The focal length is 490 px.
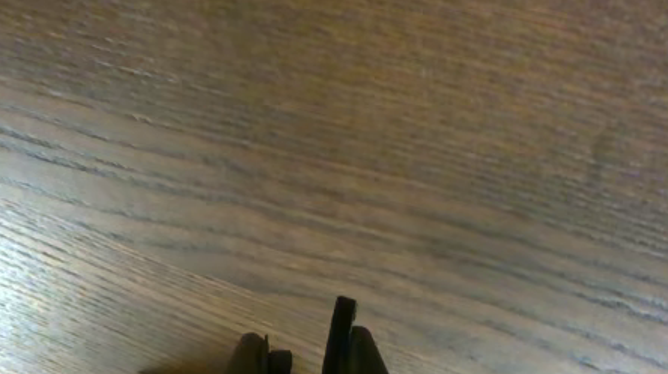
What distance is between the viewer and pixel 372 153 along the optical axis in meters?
0.118

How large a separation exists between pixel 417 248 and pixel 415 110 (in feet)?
0.110

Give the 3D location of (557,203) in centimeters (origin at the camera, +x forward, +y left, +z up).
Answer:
(11.8, -5.0, -0.4)

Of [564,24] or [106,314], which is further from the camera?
[106,314]

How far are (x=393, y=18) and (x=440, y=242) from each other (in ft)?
0.176

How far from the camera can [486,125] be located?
0.115 metres

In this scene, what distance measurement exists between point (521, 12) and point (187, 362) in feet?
0.400

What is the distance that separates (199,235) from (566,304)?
91mm

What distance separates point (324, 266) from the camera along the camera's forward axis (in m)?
0.125

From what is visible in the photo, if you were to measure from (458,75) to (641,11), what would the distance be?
0.124 ft

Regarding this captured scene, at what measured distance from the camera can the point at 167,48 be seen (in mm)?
116

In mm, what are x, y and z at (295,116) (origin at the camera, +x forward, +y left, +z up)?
(118, 9, 17)

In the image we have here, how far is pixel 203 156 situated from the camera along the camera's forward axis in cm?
12.1

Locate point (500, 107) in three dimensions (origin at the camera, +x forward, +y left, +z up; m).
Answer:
(0.114, -0.037, 0.018)

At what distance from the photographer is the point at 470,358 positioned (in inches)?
5.03

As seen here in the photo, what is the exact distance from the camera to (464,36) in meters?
0.111

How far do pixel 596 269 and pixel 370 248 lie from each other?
5.2 centimetres

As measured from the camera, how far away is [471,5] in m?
0.110

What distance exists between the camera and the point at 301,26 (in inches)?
4.45
